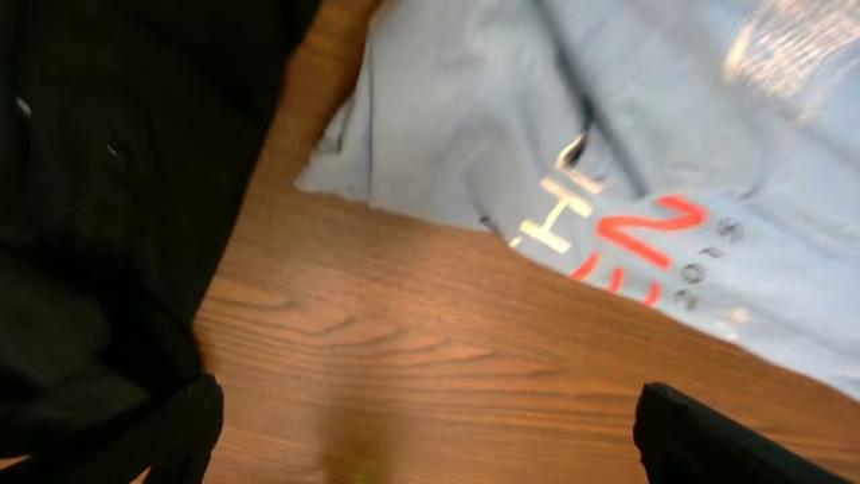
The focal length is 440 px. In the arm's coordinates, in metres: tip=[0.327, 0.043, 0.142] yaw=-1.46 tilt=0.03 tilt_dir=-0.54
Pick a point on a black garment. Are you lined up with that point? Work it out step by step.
Black garment: pixel (141, 78)
Spot straight below the gripper: (424, 187)
Error right in the image: about -0.127 m
Error up in the image: about 0.055 m
Image right, in the arm's axes = (cos(yaw), sin(yaw)) = (cos(-1.46), sin(-1.46)) = (0.111, -0.994)
Image up, in the arm's axes = (-sin(yaw), cos(yaw)) = (0.994, 0.111)
Move = error right * image right + error up * image up = -0.127 * (0.111, -0.994) + 0.055 * (0.994, 0.111) = (0.041, 0.132) m
Target = tip + move = (0.327, 0.043) + (0.041, 0.132) = (0.368, 0.175) m
Distance to move = sqrt(0.041^2 + 0.132^2) = 0.138 m
Lined up (within 0.02 m)? 0.138 >= 0.02, so no
